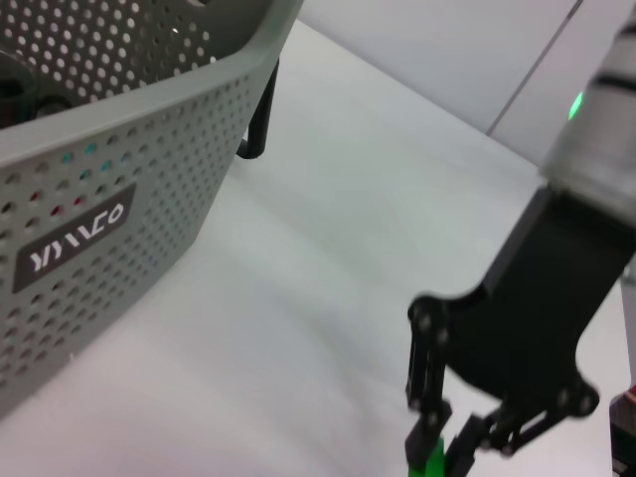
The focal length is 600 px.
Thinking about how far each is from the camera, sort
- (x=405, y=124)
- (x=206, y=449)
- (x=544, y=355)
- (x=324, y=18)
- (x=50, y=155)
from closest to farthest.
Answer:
(x=50, y=155)
(x=544, y=355)
(x=206, y=449)
(x=405, y=124)
(x=324, y=18)

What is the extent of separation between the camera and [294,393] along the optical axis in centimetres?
33.6

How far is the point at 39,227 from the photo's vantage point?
0.19 metres

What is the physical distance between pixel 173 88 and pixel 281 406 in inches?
7.33

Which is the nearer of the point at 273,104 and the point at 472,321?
the point at 472,321

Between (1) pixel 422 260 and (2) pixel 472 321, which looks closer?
(2) pixel 472 321

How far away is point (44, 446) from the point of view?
257 mm

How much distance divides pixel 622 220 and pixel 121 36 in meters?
0.30

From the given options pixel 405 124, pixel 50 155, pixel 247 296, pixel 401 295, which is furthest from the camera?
pixel 405 124

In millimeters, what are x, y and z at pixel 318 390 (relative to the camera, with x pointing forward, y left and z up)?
(346, -4, -84)

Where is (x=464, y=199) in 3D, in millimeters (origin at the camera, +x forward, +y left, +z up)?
(632, -160, 45)

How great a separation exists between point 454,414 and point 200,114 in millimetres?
246

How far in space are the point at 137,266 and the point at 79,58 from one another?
0.19 metres

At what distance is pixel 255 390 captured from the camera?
0.33 meters

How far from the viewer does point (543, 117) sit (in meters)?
0.80

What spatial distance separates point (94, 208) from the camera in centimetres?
21.2

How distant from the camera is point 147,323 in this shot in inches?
12.94

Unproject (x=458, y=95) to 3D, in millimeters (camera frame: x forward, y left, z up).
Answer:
(832, -201, 200)

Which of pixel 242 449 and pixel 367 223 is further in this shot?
pixel 367 223

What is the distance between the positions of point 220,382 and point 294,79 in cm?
44.2

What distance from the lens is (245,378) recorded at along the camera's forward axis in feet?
1.08

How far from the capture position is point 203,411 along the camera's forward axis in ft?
0.99

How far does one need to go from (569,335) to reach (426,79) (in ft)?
2.15
